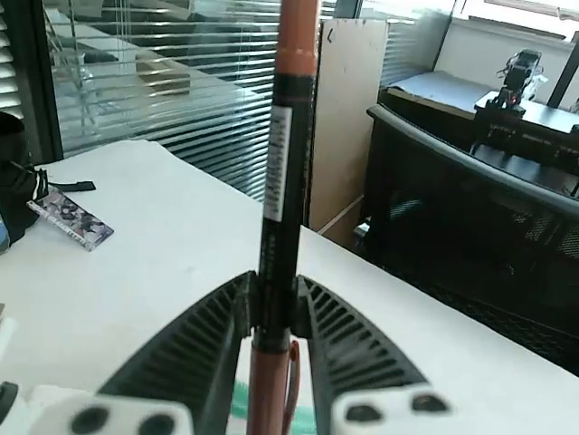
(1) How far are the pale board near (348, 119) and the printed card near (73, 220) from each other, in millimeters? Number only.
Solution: 984
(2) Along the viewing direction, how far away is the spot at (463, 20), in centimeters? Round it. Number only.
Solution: 182
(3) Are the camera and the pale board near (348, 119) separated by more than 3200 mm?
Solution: no
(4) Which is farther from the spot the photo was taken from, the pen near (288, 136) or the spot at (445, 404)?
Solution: pen near (288, 136)
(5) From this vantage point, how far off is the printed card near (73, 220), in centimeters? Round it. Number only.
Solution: 55
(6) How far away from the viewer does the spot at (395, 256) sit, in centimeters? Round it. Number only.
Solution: 79
